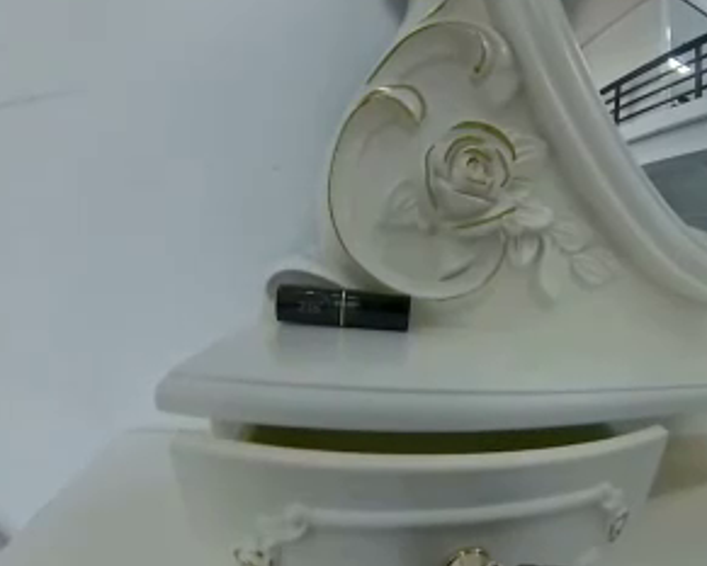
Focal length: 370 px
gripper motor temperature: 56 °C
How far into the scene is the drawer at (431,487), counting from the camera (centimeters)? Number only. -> 9.2
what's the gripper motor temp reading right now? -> The gripper motor temperature is 56 °C.
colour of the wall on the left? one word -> white
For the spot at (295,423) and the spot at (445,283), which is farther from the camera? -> spot at (445,283)
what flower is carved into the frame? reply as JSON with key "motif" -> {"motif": "rose"}
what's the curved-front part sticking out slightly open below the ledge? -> a drawer
